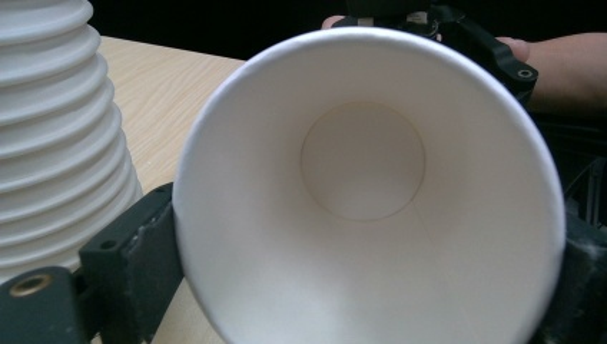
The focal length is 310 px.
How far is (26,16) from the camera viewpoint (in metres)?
0.094

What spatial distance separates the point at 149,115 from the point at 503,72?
35.3 centimetres

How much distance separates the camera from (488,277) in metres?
0.072

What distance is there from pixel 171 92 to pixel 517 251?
1.429ft

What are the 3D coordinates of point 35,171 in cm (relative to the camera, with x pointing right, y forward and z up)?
(-9.8, 11.2, 0.0)

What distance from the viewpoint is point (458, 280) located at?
0.078 meters

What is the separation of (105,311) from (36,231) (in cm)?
9.1

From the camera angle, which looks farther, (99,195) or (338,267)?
(99,195)

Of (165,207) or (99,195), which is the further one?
(99,195)

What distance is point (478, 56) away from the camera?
166mm

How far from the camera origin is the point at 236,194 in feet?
0.280

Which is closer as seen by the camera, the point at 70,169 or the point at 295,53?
the point at 295,53

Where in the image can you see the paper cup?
(365, 187)

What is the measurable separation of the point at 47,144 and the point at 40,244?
0.156ft

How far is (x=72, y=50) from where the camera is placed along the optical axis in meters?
0.111

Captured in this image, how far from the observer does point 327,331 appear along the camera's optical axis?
8.4 centimetres

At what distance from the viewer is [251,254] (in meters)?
0.088

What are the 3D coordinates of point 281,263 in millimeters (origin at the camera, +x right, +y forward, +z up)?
(-7, 93, -27)
